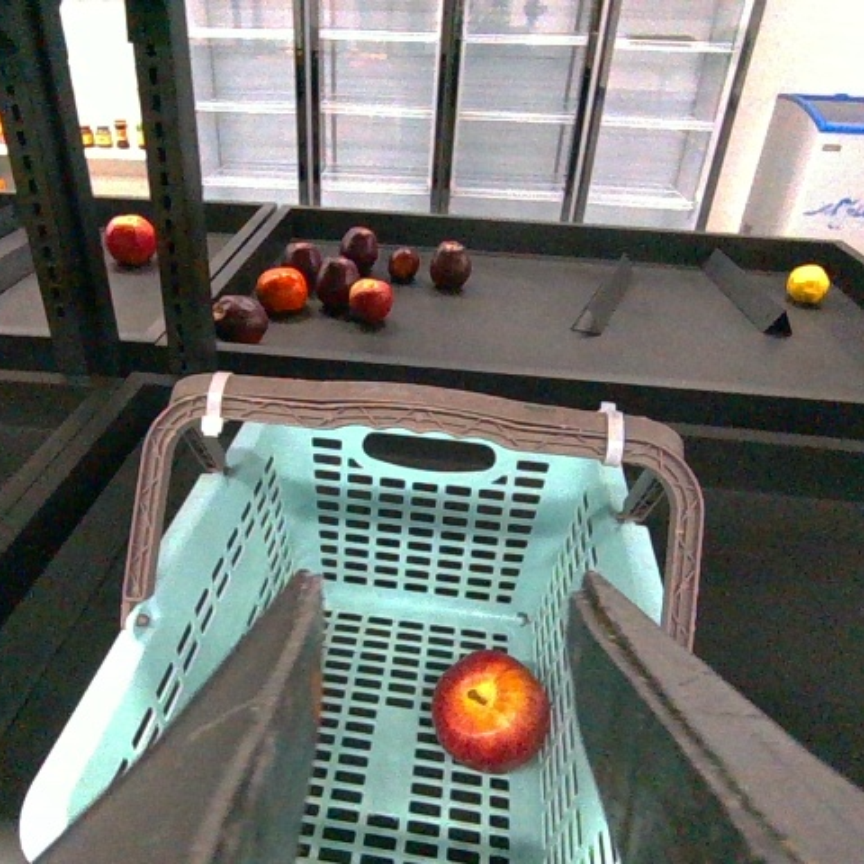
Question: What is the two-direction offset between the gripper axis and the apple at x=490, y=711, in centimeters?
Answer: 6.7 right, 33.6 down

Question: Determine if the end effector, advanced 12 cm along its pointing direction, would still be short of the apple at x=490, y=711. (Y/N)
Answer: Y

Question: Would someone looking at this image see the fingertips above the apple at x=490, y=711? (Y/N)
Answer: Y

